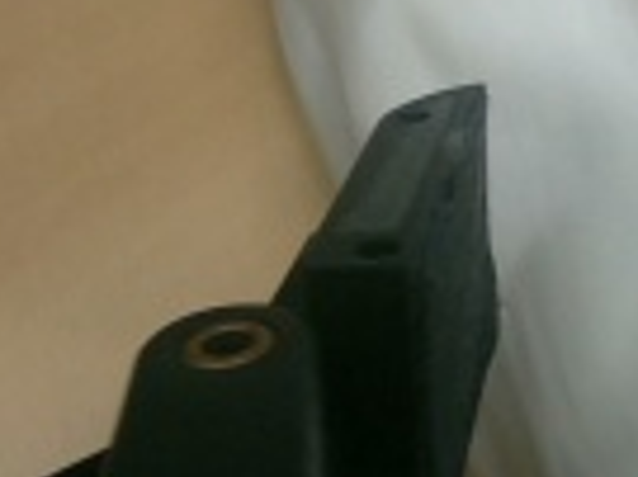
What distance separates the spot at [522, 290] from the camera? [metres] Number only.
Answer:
0.130
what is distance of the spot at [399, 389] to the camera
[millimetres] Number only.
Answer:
78
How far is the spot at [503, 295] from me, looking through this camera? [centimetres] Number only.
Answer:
13.1
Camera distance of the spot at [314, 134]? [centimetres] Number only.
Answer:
15.9
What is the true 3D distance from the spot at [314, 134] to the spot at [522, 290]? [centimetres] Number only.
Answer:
4.5
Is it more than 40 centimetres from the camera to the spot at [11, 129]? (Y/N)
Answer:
N
